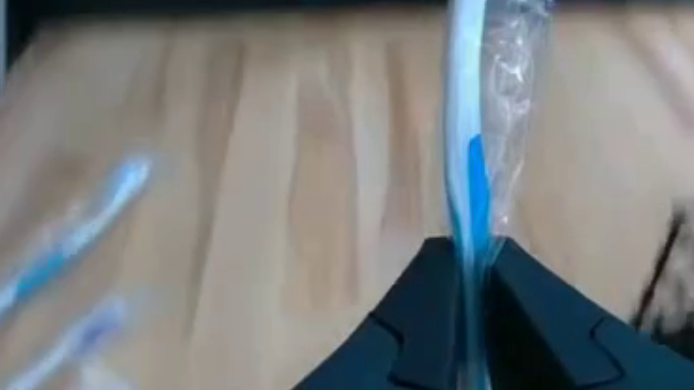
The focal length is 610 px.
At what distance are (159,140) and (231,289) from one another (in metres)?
0.150

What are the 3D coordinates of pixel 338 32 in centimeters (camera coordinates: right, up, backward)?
(-0.6, 14.4, -54.3)

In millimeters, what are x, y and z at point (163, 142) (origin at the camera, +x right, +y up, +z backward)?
(-125, 37, -441)

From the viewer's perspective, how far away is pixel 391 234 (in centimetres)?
36.7

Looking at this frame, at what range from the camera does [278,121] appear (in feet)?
1.484

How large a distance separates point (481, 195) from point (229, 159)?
341 mm

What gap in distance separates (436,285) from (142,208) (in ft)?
1.104

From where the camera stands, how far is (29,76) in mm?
511

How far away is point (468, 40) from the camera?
0.102 m

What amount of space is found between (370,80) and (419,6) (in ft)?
0.400

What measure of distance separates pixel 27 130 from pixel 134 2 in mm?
176

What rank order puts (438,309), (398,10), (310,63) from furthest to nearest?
(398,10) > (310,63) > (438,309)

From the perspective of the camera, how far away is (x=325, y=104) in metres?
0.466

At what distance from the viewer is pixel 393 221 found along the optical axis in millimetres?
375

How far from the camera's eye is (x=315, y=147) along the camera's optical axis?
42.9cm

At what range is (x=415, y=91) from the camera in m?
0.473

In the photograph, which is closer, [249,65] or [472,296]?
[472,296]

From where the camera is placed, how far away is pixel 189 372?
307 millimetres

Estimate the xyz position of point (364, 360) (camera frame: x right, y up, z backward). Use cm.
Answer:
(0.2, -1.7, -6.6)

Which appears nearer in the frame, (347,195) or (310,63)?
(347,195)

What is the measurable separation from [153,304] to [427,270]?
0.903 feet

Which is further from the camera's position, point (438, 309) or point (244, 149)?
point (244, 149)

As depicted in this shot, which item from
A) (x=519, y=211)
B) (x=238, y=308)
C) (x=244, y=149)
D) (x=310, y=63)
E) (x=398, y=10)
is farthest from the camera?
(x=398, y=10)
